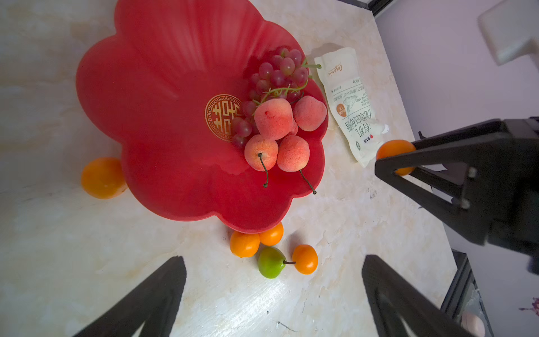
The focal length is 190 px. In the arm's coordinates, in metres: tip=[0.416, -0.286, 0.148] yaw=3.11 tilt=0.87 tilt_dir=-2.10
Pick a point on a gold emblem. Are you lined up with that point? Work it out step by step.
Gold emblem: pixel (223, 106)
Going straight down, the gripper lands at: (208, 241)
Offset right in the image ≈ 0.004 m
Offset up in the image ≈ 0.151 m
Image right, in the arm's axes = (cos(yaw), sin(yaw)) = (cos(3.11), sin(3.11)) = (-1.000, 0.032)
Image up, in the arm's axes = (-sin(yaw), cos(yaw)) = (-0.032, -1.000)
Move = offset right × image right + offset up × image up = 0.004 × (-1.000, 0.032) + 0.151 × (-0.032, -1.000) = (-0.009, -0.151) m
New position = tip + move = (0.416, -0.286) + (-0.009, -0.151) = (0.407, -0.437) m
Distance to move = √((-0.009)² + (-0.151)²) = 0.151 m
Lined up (within 0.02 m)? 0.151 ≥ 0.02, so no
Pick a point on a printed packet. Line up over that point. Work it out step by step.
Printed packet: pixel (352, 111)
Going straight down, the gripper lands at: (208, 241)
Offset right in the image ≈ 0.264 m
Offset up in the image ≈ 0.215 m
Image right, in the arm's axes = (cos(yaw), sin(yaw)) = (cos(3.11), sin(3.11)) = (-1.000, 0.032)
Image up, in the arm's axes = (-sin(yaw), cos(yaw)) = (-0.032, -1.000)
Move = offset right × image right + offset up × image up = 0.264 × (-1.000, 0.032) + 0.215 × (-0.032, -1.000) = (-0.271, -0.207) m
New position = tip + move = (0.416, -0.286) + (-0.271, -0.207) = (0.145, -0.493) m
Distance to move = √((-0.271)² + (-0.207)²) = 0.341 m
Lined up already (within 0.02 m)? 0.341 ≥ 0.02, so no
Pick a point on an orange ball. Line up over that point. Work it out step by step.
Orange ball: pixel (104, 184)
Going straight down, the gripper lands at: (208, 241)
Offset right in the image ≈ -0.092 m
Offset up in the image ≈ 0.047 m
Image right, in the arm's axes = (cos(yaw), sin(yaw)) = (cos(3.11), sin(3.11)) = (-1.000, 0.032)
Image up, in the arm's axes = (-sin(yaw), cos(yaw)) = (-0.032, -1.000)
Move = offset right × image right + offset up × image up = -0.092 × (-1.000, 0.032) + 0.047 × (-0.032, -1.000) = (0.090, -0.050) m
New position = tip + move = (0.416, -0.286) + (0.090, -0.050) = (0.506, -0.336) m
Distance to move = √(0.090² + (-0.050)²) = 0.103 m
Lined up already (within 0.02 m)? 0.103 ≥ 0.02, so no
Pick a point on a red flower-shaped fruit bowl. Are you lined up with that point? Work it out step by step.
Red flower-shaped fruit bowl: pixel (163, 83)
Going straight down, the gripper lands at: (208, 241)
Offset right in the image ≈ -0.064 m
Offset up in the image ≈ 0.151 m
Image right, in the arm's axes = (cos(yaw), sin(yaw)) = (cos(3.11), sin(3.11)) = (-1.000, 0.032)
Image up, in the arm's axes = (-sin(yaw), cos(yaw)) = (-0.032, -1.000)
Move = offset right × image right + offset up × image up = -0.064 × (-1.000, 0.032) + 0.151 × (-0.032, -1.000) = (0.059, -0.153) m
New position = tip + move = (0.416, -0.286) + (0.059, -0.153) = (0.475, -0.439) m
Distance to move = √(0.059² + (-0.153)²) = 0.164 m
Lined up (within 0.02 m)? 0.164 ≥ 0.02, so no
